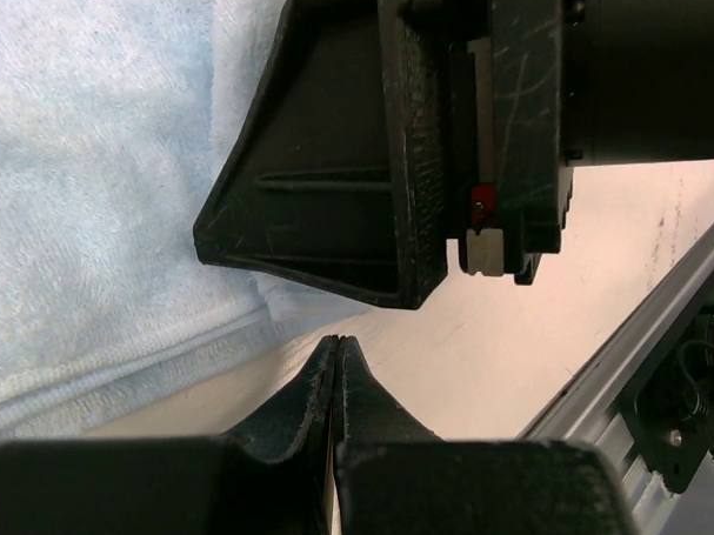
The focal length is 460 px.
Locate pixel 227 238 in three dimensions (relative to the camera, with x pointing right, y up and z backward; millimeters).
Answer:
(-37, 8, -131)

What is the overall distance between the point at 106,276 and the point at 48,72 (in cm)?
6.0

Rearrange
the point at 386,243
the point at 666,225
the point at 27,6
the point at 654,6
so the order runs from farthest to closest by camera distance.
the point at 666,225
the point at 27,6
the point at 386,243
the point at 654,6

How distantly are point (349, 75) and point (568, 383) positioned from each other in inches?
8.44

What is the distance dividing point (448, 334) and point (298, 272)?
0.115 m

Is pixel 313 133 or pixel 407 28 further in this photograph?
pixel 313 133

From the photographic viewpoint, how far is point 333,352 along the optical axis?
0.131m

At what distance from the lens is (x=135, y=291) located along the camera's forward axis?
0.142m

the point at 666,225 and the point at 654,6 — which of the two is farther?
the point at 666,225

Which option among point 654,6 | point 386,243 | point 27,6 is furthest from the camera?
point 27,6

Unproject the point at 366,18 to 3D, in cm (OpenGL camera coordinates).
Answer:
(0.2, 5.0, -9.2)

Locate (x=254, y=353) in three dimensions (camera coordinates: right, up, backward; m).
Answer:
(-0.037, -0.031, -0.168)

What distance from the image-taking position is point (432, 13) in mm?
75

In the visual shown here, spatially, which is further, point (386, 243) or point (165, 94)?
point (165, 94)

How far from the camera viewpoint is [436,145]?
0.088m

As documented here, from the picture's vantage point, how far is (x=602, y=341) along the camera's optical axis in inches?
10.39

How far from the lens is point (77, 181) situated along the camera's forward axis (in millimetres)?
133

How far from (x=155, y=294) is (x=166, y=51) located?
0.078 meters

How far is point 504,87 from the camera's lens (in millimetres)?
74

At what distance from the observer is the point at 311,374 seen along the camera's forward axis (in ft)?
0.363

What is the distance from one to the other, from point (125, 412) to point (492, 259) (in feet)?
0.413

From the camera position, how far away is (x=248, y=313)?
0.165m

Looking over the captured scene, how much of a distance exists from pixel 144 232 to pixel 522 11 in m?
0.121
